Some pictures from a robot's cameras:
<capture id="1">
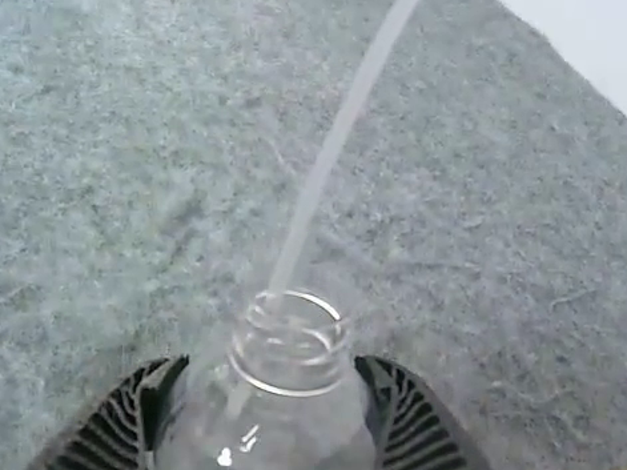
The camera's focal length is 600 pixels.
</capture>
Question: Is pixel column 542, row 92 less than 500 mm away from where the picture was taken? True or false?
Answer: true

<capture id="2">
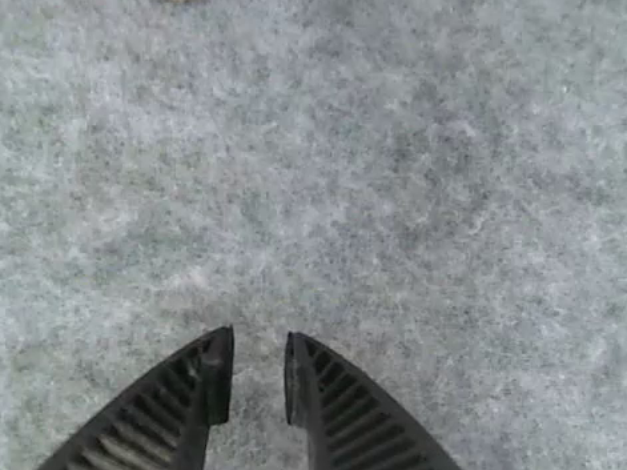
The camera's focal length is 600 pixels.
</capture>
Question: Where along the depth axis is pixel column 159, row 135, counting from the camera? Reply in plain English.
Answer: I'd say 141 mm.

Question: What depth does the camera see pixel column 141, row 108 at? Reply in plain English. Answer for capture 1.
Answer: Estimated at 298 mm.

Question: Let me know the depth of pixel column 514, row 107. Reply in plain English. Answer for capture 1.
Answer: Maybe 369 mm.

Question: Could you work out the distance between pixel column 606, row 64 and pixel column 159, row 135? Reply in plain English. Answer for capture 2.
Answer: It's about 115 mm.

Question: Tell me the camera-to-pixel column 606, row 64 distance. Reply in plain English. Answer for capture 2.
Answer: Roughly 159 mm from the viewpoint.

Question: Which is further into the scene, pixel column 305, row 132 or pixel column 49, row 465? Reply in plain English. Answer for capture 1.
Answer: Pixel column 305, row 132 is deeper.

